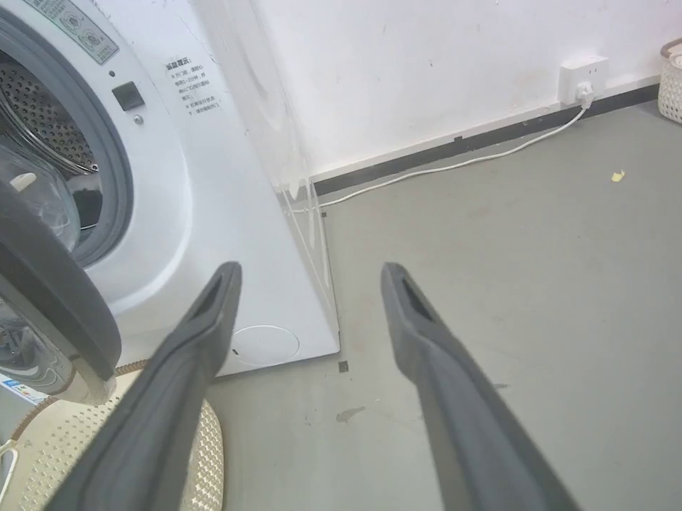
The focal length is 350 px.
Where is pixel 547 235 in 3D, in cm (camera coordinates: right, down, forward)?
(39.1, -3.8, 70.6)

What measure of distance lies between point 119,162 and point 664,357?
737 millimetres

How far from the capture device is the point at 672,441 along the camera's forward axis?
43.9cm

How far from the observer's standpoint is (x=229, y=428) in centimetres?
55.7

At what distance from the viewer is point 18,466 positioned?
430mm

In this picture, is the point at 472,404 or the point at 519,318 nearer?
the point at 472,404

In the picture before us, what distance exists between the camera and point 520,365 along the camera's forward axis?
542 mm

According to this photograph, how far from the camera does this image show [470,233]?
2.480ft

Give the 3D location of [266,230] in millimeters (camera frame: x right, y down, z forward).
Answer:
(-87, -29, 398)

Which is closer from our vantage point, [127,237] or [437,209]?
[127,237]

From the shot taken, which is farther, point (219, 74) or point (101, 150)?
point (101, 150)

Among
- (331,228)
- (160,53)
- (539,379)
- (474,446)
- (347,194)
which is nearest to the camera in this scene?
(474,446)

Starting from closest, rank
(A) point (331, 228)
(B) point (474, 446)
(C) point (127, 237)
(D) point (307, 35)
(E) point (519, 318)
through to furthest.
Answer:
(B) point (474, 446), (C) point (127, 237), (E) point (519, 318), (D) point (307, 35), (A) point (331, 228)

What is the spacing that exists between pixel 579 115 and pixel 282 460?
3.375 feet

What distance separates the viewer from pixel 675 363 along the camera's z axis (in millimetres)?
500

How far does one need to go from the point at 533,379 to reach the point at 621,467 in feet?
0.435

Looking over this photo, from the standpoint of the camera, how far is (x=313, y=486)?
0.475 meters

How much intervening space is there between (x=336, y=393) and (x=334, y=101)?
2.132ft

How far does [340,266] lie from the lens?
777mm

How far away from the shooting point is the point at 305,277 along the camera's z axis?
457 millimetres

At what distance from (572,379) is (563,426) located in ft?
0.231

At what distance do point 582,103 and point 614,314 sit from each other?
23.66 inches

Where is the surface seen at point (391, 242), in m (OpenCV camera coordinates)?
(0.110, -0.030, 0.796)
